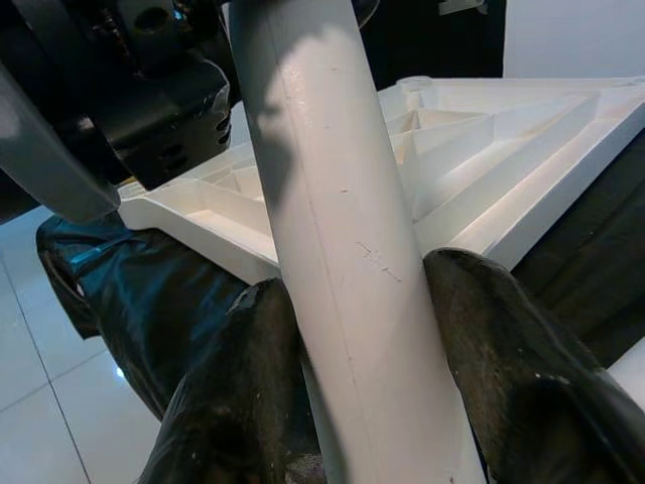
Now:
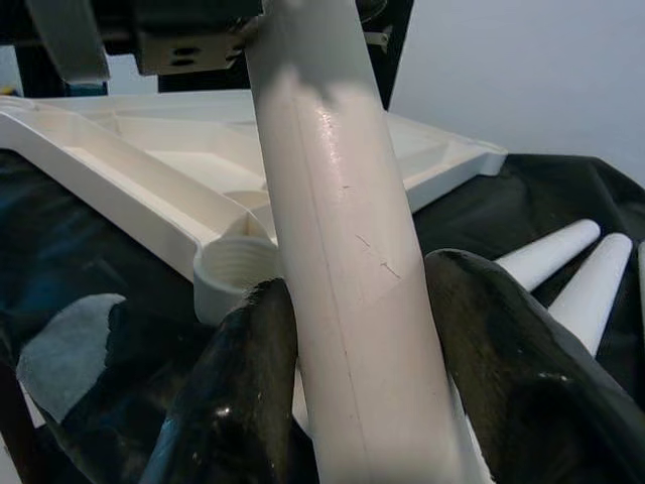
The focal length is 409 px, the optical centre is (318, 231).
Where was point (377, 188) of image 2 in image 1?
moved
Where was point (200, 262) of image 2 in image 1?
hidden
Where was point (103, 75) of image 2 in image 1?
moved
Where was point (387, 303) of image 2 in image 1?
moved
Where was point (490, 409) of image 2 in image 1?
on the gripper
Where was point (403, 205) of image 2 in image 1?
moved
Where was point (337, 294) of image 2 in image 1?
moved
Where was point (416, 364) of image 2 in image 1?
moved
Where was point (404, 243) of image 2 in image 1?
moved
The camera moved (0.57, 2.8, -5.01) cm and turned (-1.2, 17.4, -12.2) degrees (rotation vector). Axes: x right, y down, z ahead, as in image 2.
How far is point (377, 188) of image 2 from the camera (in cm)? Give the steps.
Match in image 1: it moved, so can't triangulate
Estimated depth ≈ 9.2 cm
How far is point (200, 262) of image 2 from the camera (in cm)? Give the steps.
Match in image 1: hidden, so can't triangulate
Estimated depth ≈ 20.7 cm
